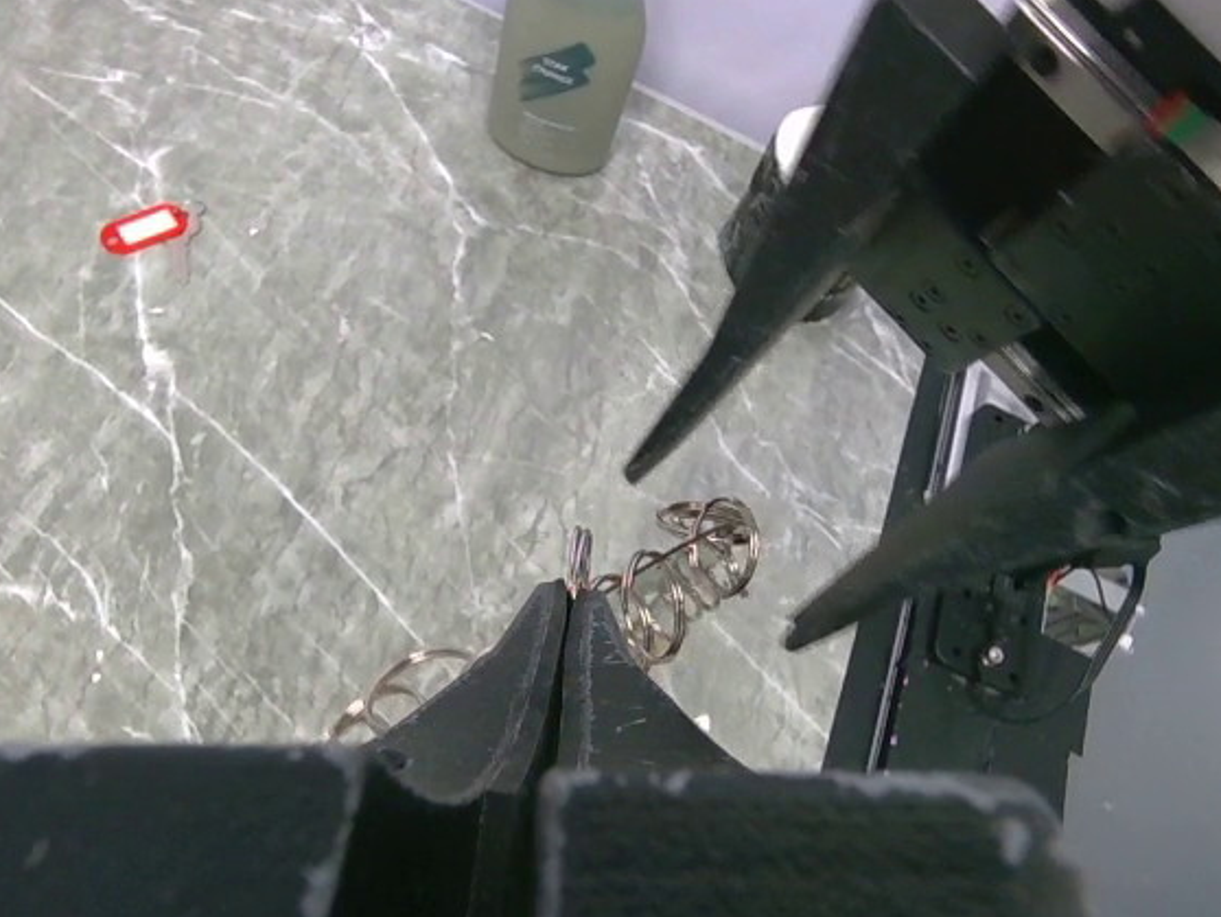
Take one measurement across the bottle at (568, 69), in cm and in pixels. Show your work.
Physical size ≈ 8.4 cm
Opposite edges: (500, 59), (634, 80)
Size in the image = sqrt((634 - 500)^2 + (80 - 59)^2) = 136 px
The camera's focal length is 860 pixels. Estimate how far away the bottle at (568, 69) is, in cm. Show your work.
Depth = focal length * physical size / size in the image = 860 * 8.4 / 136 = 53.1 cm
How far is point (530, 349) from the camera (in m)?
0.533
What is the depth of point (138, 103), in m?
0.529
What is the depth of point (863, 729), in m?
0.495
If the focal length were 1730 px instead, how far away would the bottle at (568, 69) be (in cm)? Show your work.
Depth = focal length * physical size / size in the image = 1730 * 8.4 / 136 = 106.9 cm
